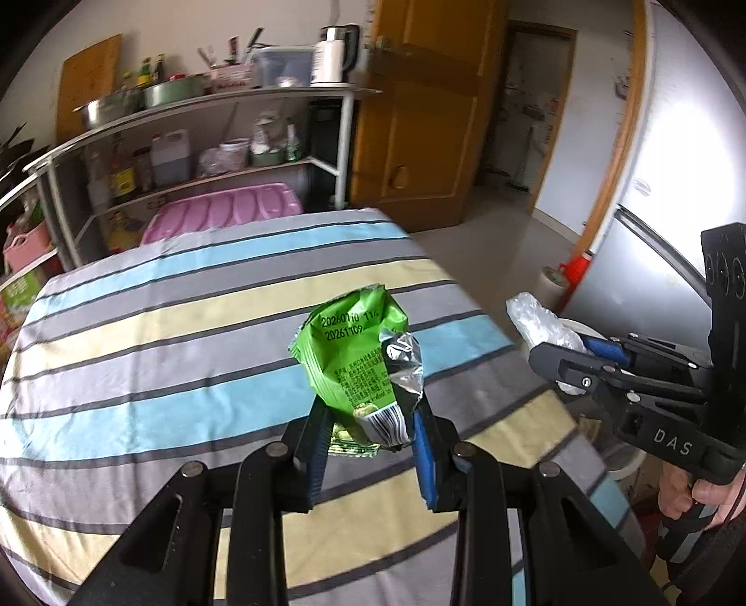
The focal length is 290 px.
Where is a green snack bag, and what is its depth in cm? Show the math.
Position in the image: (338, 344)
Edge pixels: (334, 299), (394, 446)
Span in the image = sqrt((394 - 334)^2 + (446 - 299)^2) = 159 px
True span: about 6.1 cm
Distance from the camera = focal length * true span / span in the image = 290 * 6.1 / 159 = 11.1 cm
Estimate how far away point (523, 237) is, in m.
1.757
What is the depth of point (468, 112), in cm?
110.1
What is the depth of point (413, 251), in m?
0.348
